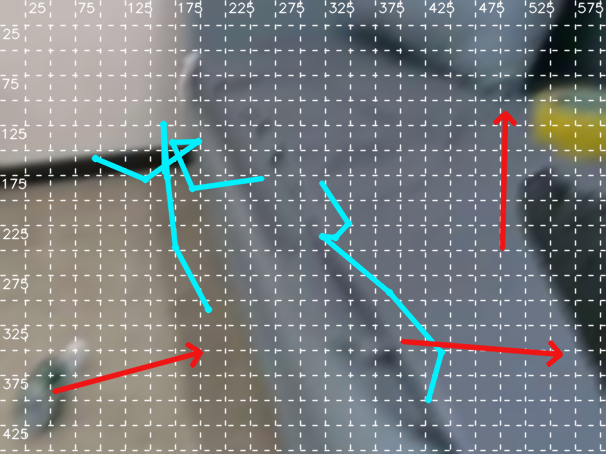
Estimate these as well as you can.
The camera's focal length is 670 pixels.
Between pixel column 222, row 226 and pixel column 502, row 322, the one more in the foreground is pixel column 502, row 322.
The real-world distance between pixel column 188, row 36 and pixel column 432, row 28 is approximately 70 cm.
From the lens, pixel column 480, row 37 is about 117 cm away.
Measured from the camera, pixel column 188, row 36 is 172 cm away.
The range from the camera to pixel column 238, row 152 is 102 cm.
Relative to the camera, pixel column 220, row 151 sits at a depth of 115 cm.
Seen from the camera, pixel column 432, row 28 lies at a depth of 127 cm.
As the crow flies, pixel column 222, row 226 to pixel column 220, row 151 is 14 cm.
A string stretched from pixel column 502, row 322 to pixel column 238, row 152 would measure 52 cm.
